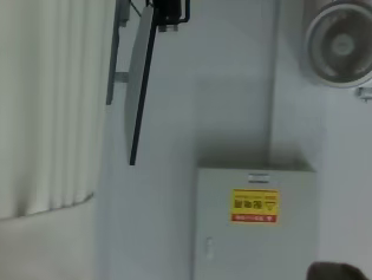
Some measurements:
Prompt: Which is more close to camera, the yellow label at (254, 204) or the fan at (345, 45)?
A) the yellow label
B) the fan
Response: B

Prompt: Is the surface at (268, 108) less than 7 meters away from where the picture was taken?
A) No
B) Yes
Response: B

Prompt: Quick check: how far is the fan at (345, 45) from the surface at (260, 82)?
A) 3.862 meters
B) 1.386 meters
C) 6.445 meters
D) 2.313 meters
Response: B

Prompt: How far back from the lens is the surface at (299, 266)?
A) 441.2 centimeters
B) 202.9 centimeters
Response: A

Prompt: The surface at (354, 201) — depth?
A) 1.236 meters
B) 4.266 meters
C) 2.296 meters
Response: B

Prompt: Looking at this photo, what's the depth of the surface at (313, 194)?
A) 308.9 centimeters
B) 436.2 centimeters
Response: B

